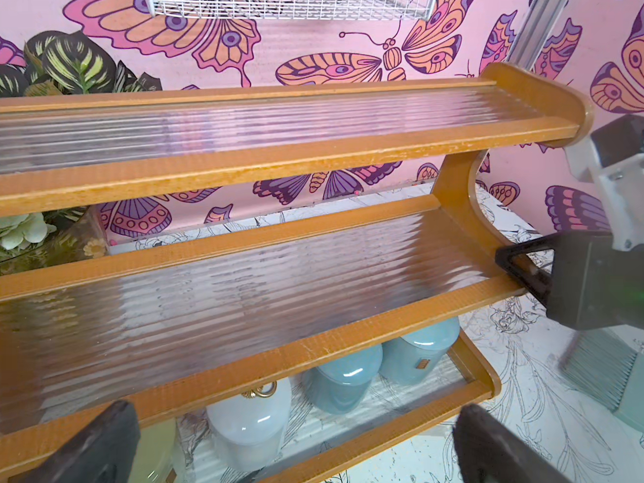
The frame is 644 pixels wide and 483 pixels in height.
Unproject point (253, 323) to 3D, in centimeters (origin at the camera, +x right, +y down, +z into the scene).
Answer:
(-5.7, 6.3, 26.4)

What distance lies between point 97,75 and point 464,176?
0.384 meters

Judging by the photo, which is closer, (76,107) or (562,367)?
(76,107)

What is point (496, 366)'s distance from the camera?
45.5cm

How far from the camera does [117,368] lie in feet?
0.724

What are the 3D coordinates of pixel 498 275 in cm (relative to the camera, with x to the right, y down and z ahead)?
(17.5, 3.2, 34.3)

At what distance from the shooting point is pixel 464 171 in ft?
1.243

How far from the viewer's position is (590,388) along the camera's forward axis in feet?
1.463

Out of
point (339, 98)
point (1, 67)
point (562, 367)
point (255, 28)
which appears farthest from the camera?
point (562, 367)

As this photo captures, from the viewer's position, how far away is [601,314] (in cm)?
26.2

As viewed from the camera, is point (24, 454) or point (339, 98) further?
point (339, 98)

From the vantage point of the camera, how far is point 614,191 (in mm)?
263

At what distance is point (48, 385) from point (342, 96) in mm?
283

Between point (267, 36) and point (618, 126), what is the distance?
40.3cm

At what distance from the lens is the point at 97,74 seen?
0.923 feet

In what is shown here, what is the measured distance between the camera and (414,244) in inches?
14.32

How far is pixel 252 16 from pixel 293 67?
0.103 m

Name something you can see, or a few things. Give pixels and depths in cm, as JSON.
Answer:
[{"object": "inner blue canister", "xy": [344, 379], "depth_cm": 31.4}, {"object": "end blue canister", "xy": [418, 349], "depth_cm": 34.4}, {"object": "pale yellow canister", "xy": [149, 475], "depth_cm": 22.6}, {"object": "white canister", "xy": [250, 419], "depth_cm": 26.6}]
